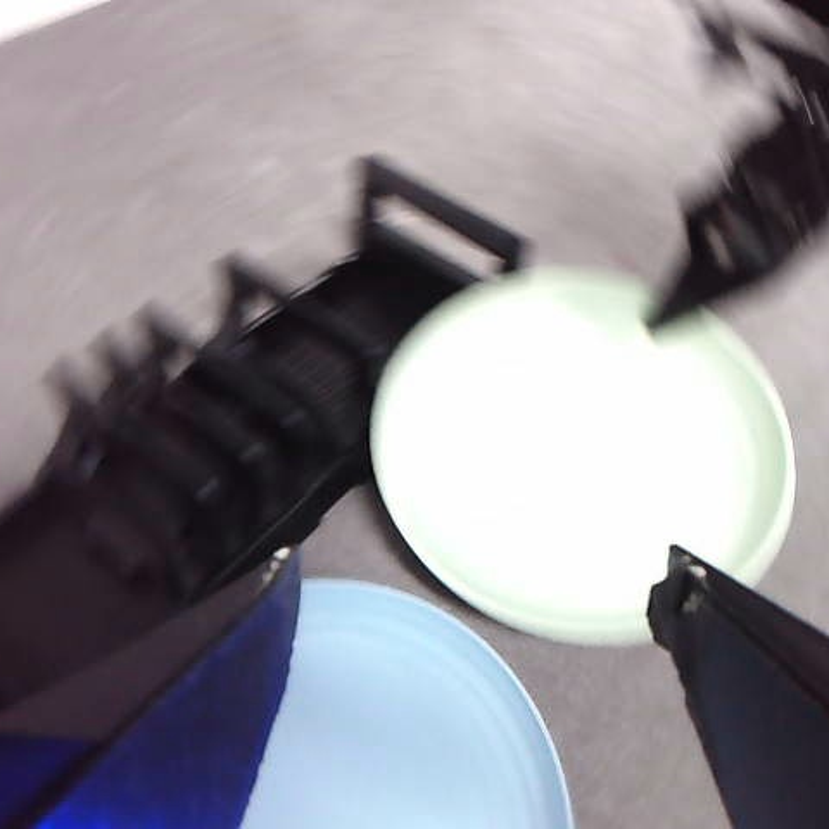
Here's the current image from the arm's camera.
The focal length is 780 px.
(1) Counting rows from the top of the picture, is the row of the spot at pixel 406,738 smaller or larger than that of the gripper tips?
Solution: larger
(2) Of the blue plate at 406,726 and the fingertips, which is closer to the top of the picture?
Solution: the fingertips
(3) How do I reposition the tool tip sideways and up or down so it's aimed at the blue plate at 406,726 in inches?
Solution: 1.3 to the left, 6.7 down
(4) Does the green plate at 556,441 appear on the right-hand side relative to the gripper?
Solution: yes
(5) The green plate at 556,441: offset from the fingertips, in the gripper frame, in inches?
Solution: 1.6 to the right, 3.6 down, 11.5 forward
